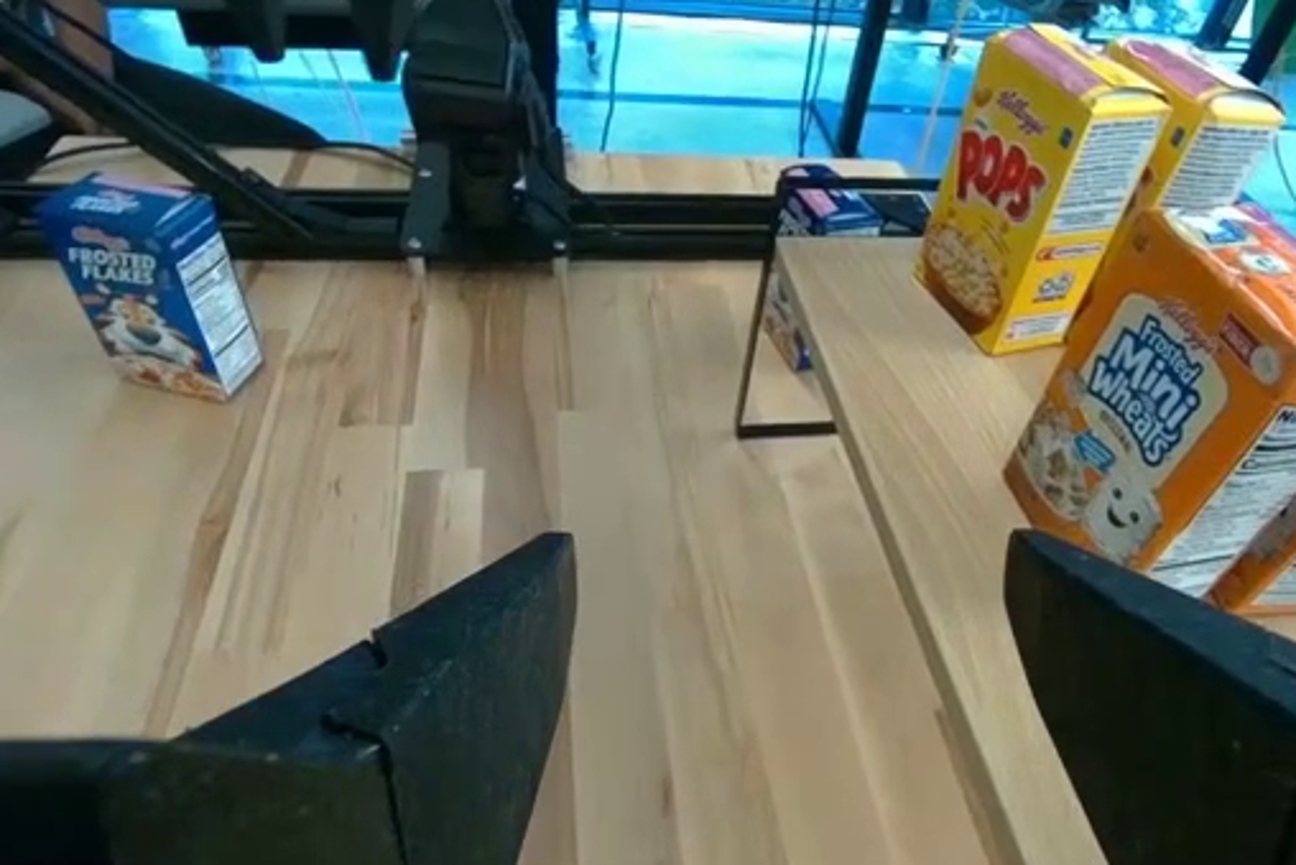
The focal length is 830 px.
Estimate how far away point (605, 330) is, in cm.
60.5
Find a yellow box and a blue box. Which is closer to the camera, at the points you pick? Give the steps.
Yellow box: at (1225, 123), depth ≈ 32.0 cm
Blue box: at (136, 241), depth ≈ 43.0 cm
Comparison: 32.0 < 43.0
Closer: yellow box
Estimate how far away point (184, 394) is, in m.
0.51
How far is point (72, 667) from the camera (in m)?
0.38
